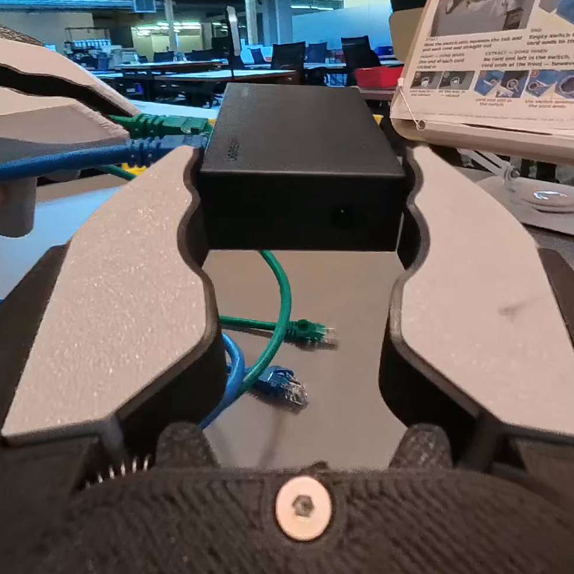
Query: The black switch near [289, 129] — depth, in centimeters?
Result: The camera is 13.4 cm from the black switch near [289, 129].
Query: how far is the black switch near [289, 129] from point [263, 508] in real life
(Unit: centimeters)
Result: Roughly 10.4 cm.
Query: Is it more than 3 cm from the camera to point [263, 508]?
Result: Yep
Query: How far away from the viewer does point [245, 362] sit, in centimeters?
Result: The depth is 32.4 cm.
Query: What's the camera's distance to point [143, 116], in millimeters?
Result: Approximately 163 mm.
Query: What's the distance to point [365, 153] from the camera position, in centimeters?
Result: It's 12.2 cm away.
